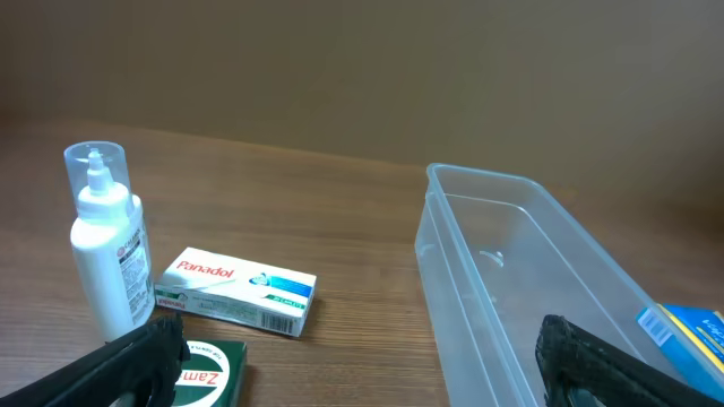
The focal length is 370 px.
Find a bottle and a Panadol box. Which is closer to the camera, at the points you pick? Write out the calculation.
Bottle: pixel (109, 239), depth ≈ 22.1 cm
Panadol box: pixel (230, 288), depth ≈ 28.8 cm
Comparison: 22.1 < 28.8
Closer: bottle
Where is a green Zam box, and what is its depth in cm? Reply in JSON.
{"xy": [207, 388], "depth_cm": 21.9}
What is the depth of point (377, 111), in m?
0.586
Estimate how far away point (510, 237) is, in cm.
43.1
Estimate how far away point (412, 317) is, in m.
0.334
